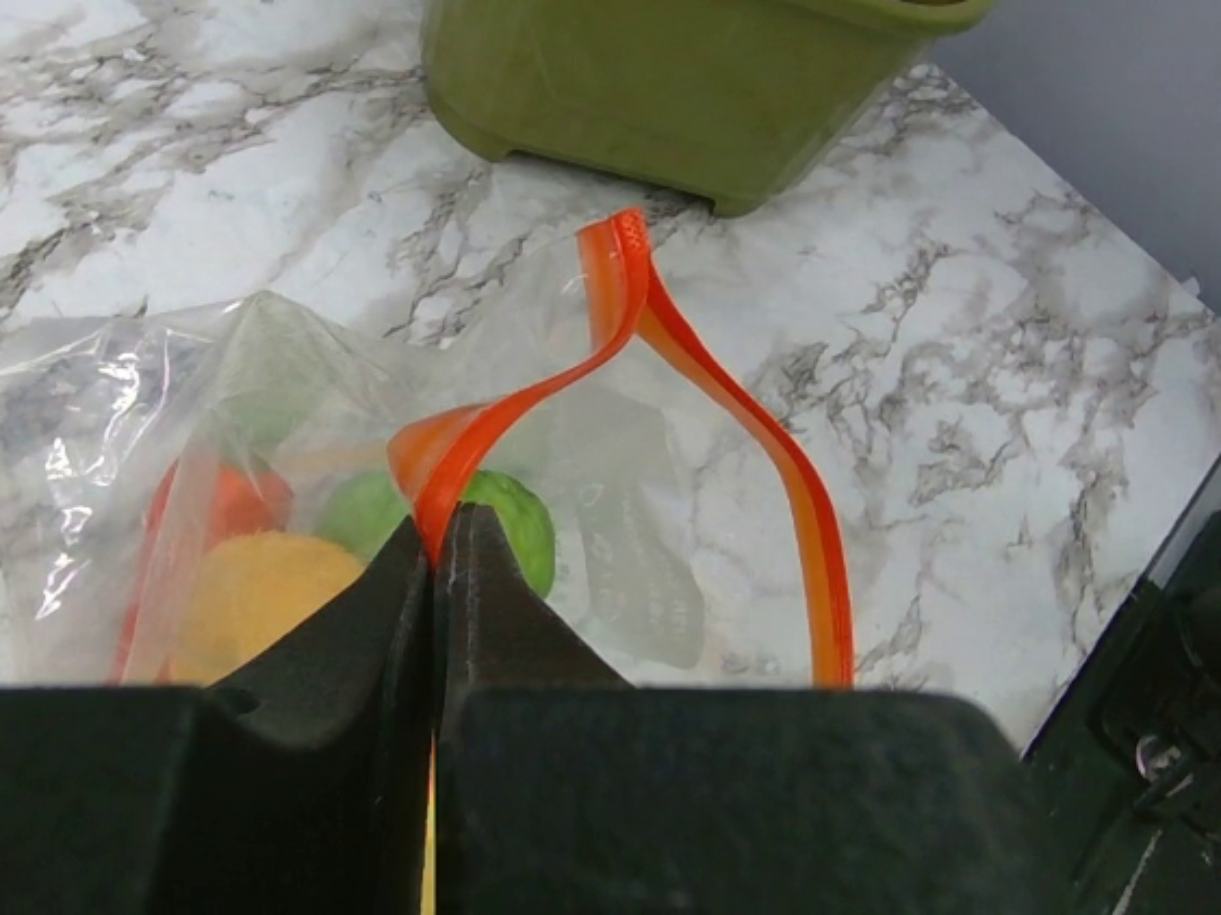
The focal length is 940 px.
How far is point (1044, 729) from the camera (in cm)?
45.1
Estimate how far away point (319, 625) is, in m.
0.10
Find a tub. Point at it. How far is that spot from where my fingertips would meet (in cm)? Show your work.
Where the fingertips would meet: at (446, 523), depth ≈ 14.9 cm
Tub: at (692, 48), depth ≈ 43.6 cm
Ahead = object depth - fingertip depth = 43.6 - 14.9 = 28.7 cm
Right of the fingertips ≈ 10.1 cm
Down from the fingertips ≈ -18.5 cm
Distance = √(ahead² + right² + down²) = √(28.7² + 10.1² + (-18.5)²) = 35.6 cm
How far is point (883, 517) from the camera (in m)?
0.48
